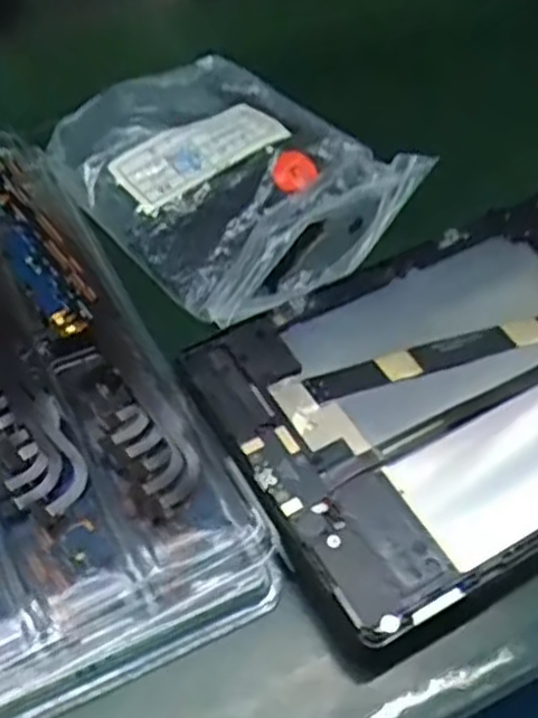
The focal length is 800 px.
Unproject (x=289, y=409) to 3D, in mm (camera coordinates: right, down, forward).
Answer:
(8, 21, 326)

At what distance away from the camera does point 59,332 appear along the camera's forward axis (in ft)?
1.129

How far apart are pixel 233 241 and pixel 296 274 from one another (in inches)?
1.43

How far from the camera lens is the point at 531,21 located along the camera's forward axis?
43.7 centimetres

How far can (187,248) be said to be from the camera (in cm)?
40.1

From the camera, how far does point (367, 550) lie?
0.948ft

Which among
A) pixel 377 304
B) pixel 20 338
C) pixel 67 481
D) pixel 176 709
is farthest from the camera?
pixel 377 304

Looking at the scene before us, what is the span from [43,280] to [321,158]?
0.169 meters

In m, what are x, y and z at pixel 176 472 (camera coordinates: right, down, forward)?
(-0.037, 0.045, 0.311)

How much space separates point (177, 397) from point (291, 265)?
105 millimetres

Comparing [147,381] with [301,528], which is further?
[147,381]

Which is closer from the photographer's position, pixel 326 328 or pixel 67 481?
pixel 67 481

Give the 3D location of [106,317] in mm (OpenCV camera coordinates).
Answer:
(-72, -18, 354)

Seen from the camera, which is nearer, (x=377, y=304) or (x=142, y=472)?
(x=142, y=472)

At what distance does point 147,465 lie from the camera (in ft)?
1.019

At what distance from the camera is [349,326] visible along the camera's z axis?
40.1cm

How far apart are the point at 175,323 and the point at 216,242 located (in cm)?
5.4

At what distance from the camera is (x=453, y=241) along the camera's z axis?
0.388m

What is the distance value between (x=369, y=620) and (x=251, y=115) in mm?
288

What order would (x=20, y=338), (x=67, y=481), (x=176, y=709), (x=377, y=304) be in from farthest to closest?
(x=377, y=304) → (x=20, y=338) → (x=67, y=481) → (x=176, y=709)

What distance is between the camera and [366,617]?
0.274 meters

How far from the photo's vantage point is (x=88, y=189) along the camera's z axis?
418 mm

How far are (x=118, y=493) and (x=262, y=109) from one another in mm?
258
